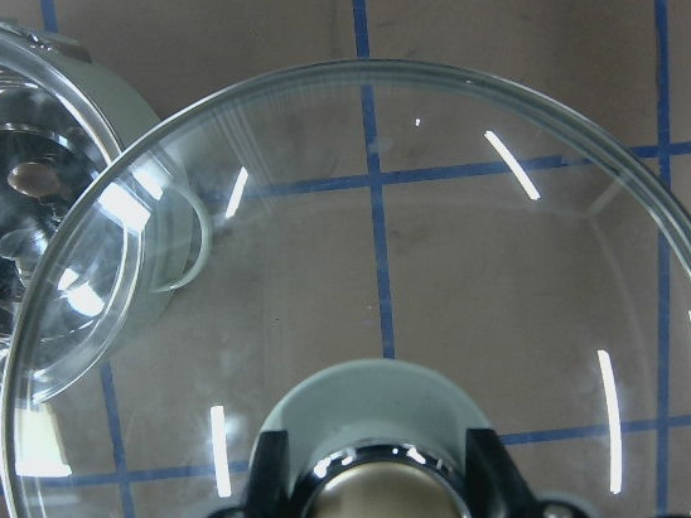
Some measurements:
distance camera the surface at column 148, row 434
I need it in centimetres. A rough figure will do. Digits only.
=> 44
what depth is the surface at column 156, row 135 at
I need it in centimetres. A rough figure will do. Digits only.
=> 21
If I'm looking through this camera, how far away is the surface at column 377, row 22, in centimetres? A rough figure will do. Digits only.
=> 45
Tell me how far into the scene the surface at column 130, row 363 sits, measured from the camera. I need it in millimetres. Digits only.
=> 411
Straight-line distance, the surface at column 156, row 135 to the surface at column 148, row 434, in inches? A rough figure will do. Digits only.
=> 12
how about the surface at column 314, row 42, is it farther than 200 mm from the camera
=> Yes
